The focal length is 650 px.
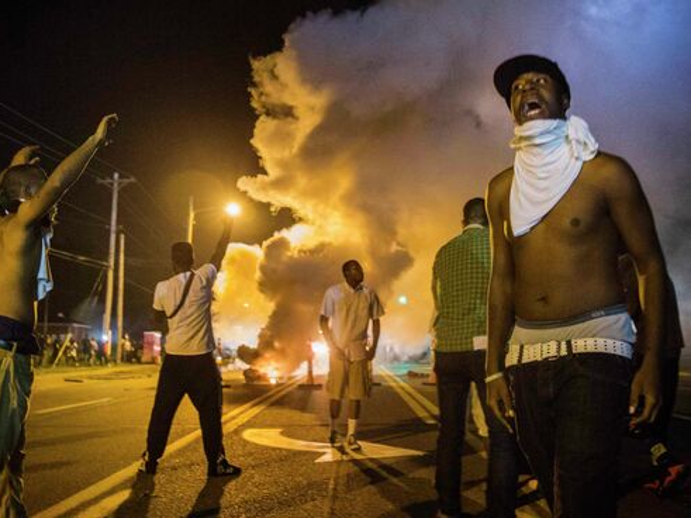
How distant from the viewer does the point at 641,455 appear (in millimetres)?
6725

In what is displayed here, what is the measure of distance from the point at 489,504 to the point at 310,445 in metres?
3.51

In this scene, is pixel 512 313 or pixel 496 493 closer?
pixel 512 313

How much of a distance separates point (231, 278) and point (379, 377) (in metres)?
15.3

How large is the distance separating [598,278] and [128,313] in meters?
67.9

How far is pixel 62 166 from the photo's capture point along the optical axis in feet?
9.96

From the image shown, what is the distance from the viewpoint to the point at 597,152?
8.18 feet

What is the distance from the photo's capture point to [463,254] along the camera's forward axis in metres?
4.51

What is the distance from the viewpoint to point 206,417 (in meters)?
5.21

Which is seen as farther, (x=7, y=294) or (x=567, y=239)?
(x=7, y=294)

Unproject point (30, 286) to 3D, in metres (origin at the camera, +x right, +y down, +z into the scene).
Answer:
(-1.59, 0.14, 3.19)

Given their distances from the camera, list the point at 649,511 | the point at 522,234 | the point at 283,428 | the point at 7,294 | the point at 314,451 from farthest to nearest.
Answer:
the point at 283,428 > the point at 314,451 > the point at 649,511 > the point at 7,294 > the point at 522,234

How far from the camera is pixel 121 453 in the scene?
6183mm

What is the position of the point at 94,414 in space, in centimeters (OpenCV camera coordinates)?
(-374, 232, 952)

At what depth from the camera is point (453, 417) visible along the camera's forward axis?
424 centimetres

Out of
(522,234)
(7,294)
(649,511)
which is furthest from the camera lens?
(649,511)

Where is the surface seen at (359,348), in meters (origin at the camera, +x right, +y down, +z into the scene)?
(0.16, 1.01, 7.29)

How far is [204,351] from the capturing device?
5413 mm

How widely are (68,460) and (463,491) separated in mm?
3510

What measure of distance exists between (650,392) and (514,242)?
76cm

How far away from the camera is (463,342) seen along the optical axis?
4269mm

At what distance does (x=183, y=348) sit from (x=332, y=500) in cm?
180

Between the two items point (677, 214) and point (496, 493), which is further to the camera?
point (677, 214)
